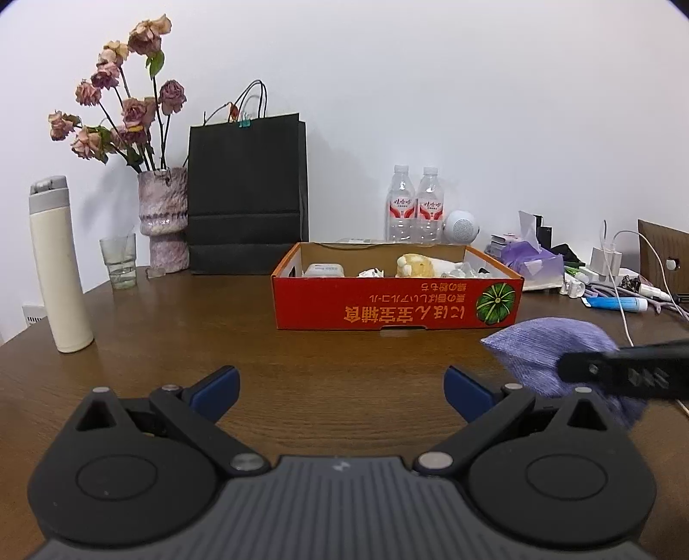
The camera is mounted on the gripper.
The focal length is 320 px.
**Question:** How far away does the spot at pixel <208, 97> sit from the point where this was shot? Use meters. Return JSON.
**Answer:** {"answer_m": 0.637}

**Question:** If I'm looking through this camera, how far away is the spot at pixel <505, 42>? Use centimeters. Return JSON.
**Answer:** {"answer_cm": 56.7}

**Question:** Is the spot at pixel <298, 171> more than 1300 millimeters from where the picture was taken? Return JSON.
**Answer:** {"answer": false}

